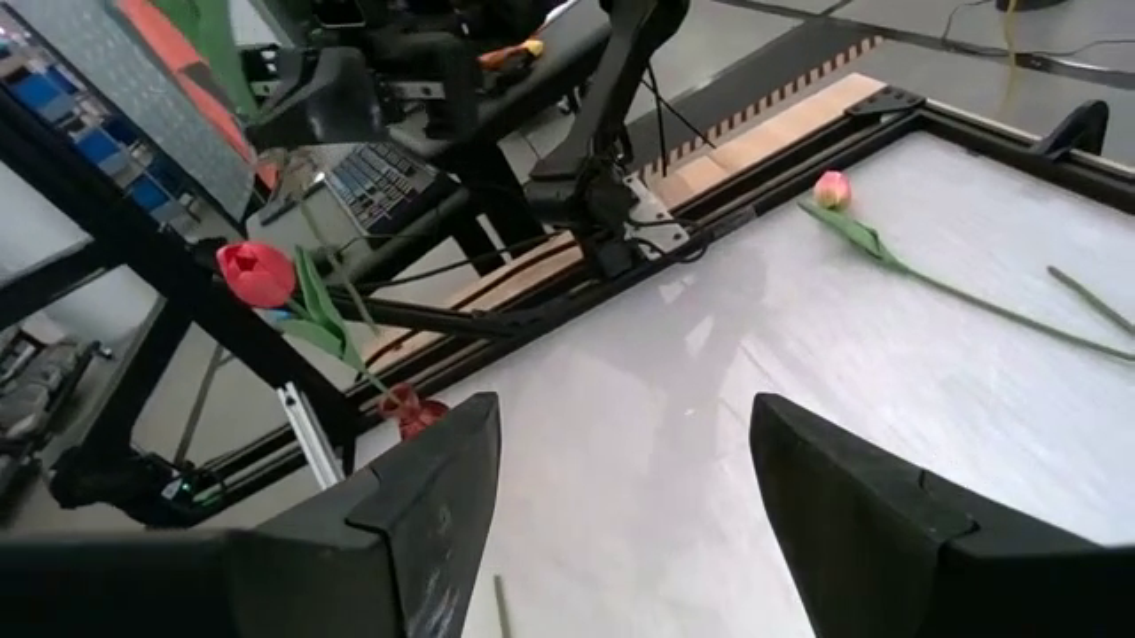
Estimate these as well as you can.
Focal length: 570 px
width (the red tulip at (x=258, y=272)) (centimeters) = 3.7
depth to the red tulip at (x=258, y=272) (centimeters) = 31.3
